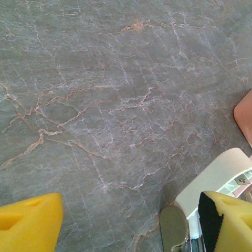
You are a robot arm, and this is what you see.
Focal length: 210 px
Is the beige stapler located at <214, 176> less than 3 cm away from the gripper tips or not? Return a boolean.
false

